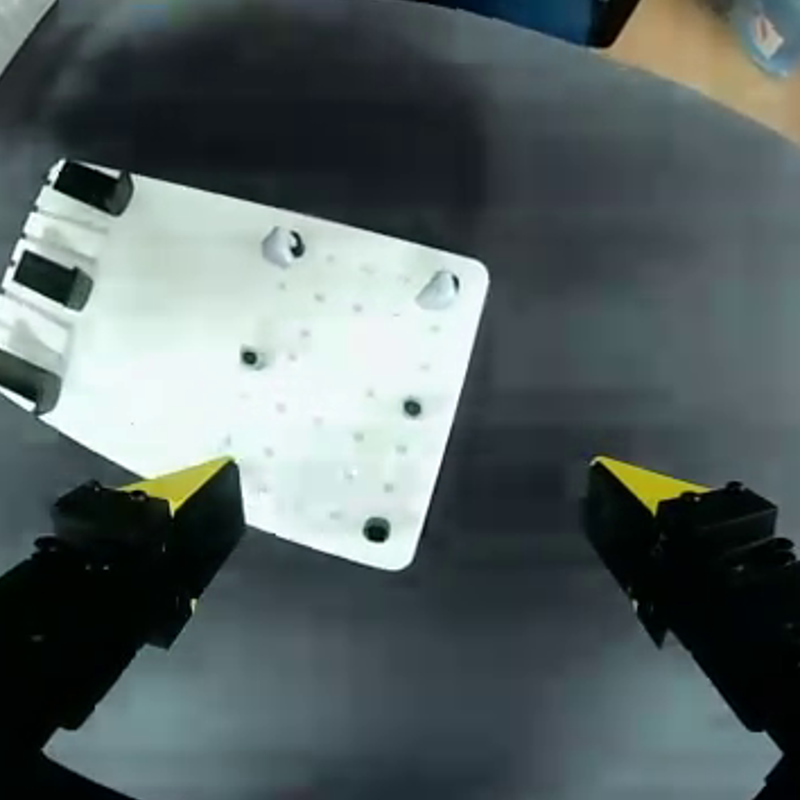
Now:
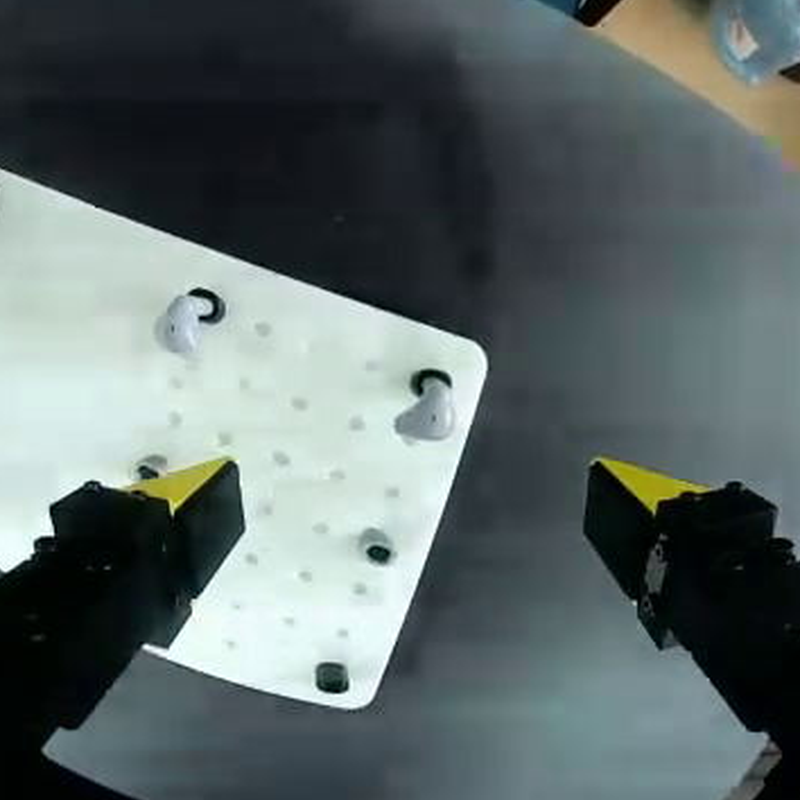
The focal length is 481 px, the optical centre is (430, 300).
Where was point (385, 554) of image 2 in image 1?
[417, 415]
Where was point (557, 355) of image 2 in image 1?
[546, 276]
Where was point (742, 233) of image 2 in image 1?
[709, 183]
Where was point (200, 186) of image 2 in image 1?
[284, 177]
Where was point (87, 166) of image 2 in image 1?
[200, 170]
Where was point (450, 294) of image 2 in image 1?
[461, 236]
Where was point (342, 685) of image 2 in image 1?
[382, 536]
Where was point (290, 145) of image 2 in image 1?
[344, 147]
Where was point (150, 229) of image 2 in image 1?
[251, 205]
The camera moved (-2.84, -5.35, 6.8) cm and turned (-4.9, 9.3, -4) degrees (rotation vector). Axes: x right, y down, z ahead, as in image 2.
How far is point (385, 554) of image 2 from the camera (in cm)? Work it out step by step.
In image 1: (417, 415)
Lens distortion: too large to triangulate
Depth by eye ≈ 14.5 cm
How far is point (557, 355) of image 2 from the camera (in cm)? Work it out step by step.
In image 1: (546, 276)
Lens distortion: small
With the camera's turn undone = (546, 276) rotated by (4.9, -9.3, 4) degrees = (469, 241)
Disparity in y = 241 − 355 = -114 px
Pixels from centre = 241 − 300 = -59 px
Depth = (focal length × move down − pixels from centre × move ahead) ÷ disparity = (481 × (-5.35) − (-59) × 6.8) ÷ (-114) = (-2573.35 − (-401.2)) ÷ (-114) = -2172.15 ÷ (-114) = 19.1 cm
